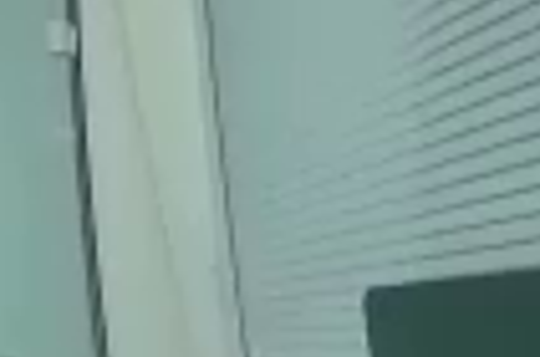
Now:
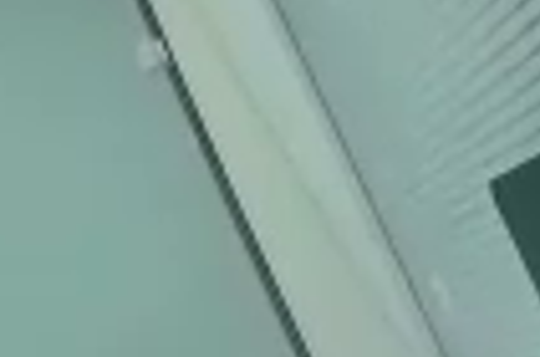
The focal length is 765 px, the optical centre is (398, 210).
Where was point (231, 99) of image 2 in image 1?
[121, 109]
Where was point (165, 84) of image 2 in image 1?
[63, 72]
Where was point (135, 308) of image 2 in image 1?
out of view
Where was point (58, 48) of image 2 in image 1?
out of view
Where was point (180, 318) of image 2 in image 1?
out of view
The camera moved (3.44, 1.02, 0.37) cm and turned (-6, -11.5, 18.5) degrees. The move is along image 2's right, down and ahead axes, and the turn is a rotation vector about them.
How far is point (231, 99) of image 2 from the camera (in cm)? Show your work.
Same point in image 1: (121, 109)
Lens distortion: too large to triangulate
Estimated depth ~ 202.8 cm
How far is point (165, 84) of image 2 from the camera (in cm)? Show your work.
Same point in image 1: (63, 72)
Lens distortion: too large to triangulate
Estimated depth ~ 203.2 cm
